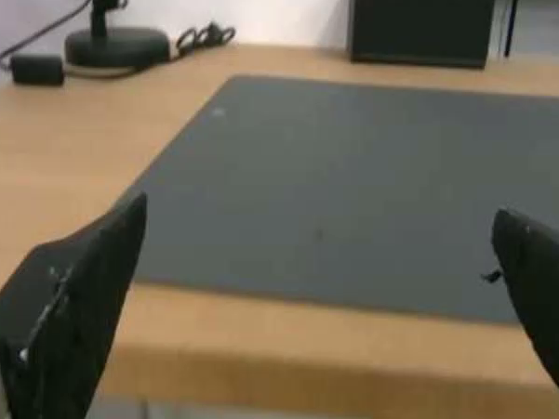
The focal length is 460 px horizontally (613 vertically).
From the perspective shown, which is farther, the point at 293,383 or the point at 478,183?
the point at 478,183

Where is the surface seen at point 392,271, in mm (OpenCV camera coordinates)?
(58, 24, 232)

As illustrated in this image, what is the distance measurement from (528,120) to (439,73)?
18.7 centimetres

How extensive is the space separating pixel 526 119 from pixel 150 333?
16.27 inches

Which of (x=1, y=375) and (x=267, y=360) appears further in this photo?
(x=267, y=360)

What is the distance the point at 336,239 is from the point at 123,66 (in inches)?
17.23

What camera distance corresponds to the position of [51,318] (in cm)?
8.2

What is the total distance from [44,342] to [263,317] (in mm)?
133

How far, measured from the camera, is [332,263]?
0.780 feet

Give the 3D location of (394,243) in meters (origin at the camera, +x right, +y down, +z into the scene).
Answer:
(0.065, 0.015, 0.255)

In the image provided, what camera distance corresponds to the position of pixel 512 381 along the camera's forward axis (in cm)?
18.0

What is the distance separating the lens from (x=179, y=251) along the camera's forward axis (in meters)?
0.245

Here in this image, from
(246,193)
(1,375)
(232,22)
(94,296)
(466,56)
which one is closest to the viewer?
(1,375)

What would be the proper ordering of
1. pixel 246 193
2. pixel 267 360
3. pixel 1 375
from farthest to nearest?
pixel 246 193 → pixel 267 360 → pixel 1 375

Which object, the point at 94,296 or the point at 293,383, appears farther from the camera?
the point at 293,383

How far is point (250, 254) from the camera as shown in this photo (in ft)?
0.803

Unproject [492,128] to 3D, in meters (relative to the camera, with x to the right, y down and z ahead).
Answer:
(0.201, -0.057, 0.430)

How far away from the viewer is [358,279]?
0.227 m

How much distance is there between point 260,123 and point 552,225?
24.6cm

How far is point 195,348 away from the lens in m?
0.192

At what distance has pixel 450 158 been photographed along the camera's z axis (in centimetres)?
36.4

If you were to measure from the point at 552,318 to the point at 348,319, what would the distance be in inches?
4.36

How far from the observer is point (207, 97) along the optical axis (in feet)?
1.629
